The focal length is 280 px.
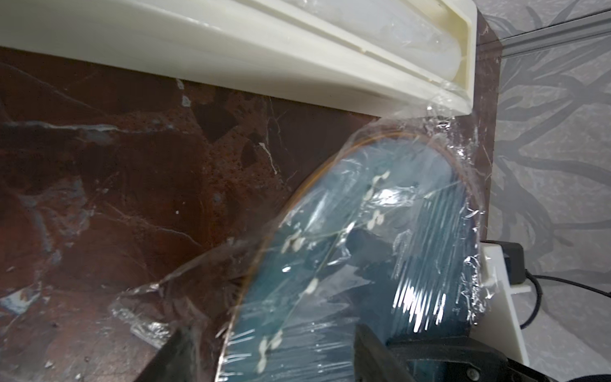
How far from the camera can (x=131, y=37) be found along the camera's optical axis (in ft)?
0.30

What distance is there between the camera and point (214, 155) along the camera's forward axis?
0.565ft

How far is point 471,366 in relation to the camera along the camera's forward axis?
20.7 cm

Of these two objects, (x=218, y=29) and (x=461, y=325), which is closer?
(x=218, y=29)

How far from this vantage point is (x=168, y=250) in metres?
0.16

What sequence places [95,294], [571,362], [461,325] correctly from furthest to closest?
[571,362], [461,325], [95,294]

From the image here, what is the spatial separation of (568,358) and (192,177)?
0.81 meters

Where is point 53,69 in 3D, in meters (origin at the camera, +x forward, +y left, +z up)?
(0.111, 0.115, 0.052)

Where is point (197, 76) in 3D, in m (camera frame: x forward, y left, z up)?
(0.144, 0.059, 0.059)

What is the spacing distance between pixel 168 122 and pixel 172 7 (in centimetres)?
8.3

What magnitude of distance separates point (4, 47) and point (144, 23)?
79 mm

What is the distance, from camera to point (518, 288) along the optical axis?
23.6 centimetres

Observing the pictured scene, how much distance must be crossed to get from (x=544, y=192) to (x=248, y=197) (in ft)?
2.35

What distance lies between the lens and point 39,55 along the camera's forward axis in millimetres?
108

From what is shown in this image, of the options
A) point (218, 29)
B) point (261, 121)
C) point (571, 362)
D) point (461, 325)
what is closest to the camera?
point (218, 29)

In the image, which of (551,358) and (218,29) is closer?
(218,29)

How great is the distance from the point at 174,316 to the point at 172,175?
8.0 cm

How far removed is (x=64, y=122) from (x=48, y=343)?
98 millimetres

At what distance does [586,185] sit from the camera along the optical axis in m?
0.62

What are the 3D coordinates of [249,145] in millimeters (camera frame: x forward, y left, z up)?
(191, 40, 30)

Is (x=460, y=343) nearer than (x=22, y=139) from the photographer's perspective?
No

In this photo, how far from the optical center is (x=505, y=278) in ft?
0.77

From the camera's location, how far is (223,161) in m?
0.18
